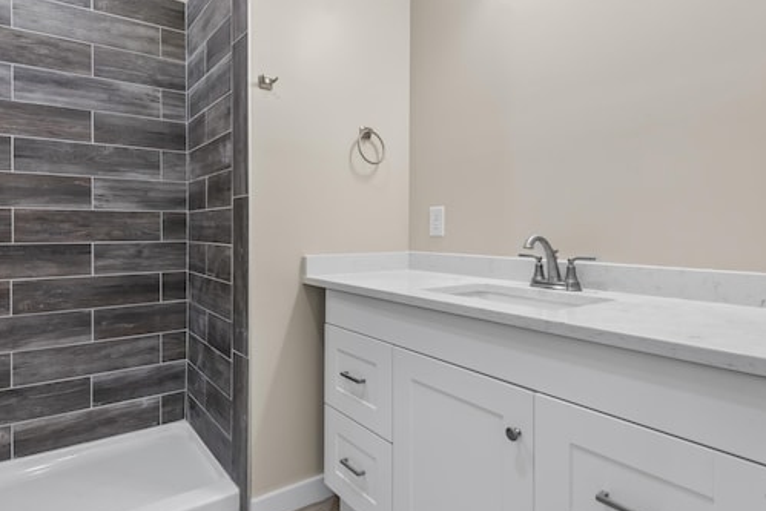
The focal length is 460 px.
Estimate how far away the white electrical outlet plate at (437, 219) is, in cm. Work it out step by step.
Edge pixels: (437, 205), (437, 237)
True size: about 13.3 cm
Size in the image = 237 - 205 = 32 px
Distance from the camera = focal length * true size / size in the image = 460 * 13.3 / 32 = 191.2 cm
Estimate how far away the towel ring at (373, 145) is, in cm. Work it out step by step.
Edge pixels: (370, 127), (370, 165)
True size: about 16.3 cm
Size in the image = 165 - 127 = 38 px
Distance from the camera = focal length * true size / size in the image = 460 * 16.3 / 38 = 197.3 cm
